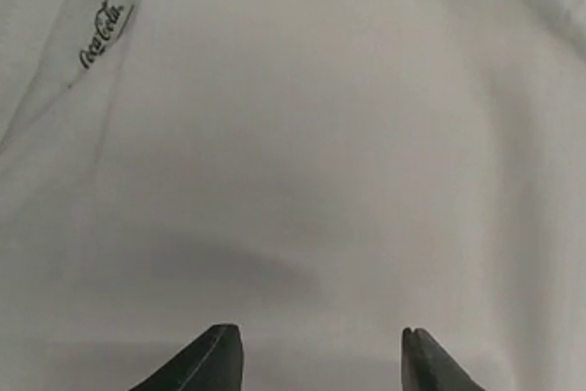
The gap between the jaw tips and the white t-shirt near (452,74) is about 9 centimeters.
